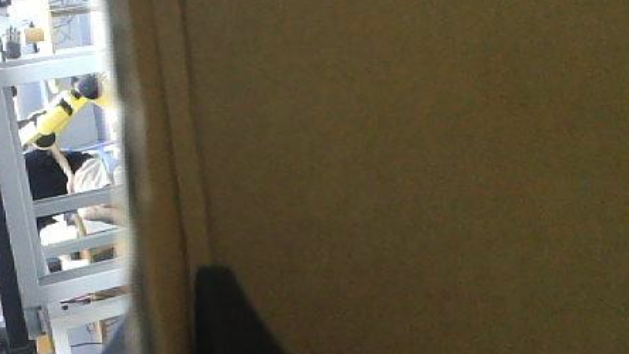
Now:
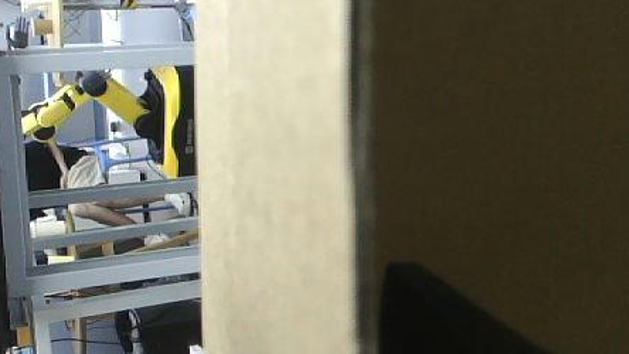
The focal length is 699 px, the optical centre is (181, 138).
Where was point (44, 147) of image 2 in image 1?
[47, 155]
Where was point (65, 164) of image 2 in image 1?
[70, 169]
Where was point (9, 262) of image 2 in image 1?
[20, 272]
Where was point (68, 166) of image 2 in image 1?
[73, 170]
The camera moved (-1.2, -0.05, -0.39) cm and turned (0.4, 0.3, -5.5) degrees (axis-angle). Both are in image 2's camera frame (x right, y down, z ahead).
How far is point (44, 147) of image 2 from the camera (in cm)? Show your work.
In image 1: (47, 155)
Lens distortion: small
With the camera's turn undone = (47, 155) rotated by (-0.4, -0.3, 5.5) degrees = (42, 147)
Parallax in x = 42 - 44 = -2 px, too small to triangulate
Depth by eye ≈ 414.0 cm
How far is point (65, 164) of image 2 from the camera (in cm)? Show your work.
In image 1: (70, 169)
Lens distortion: small
With the camera's turn undone = (70, 169) rotated by (-0.4, -0.3, 5.5) degrees = (64, 163)
Parallax in x = 64 - 65 = -1 px, too small to triangulate
Depth by eye ≈ 415.2 cm
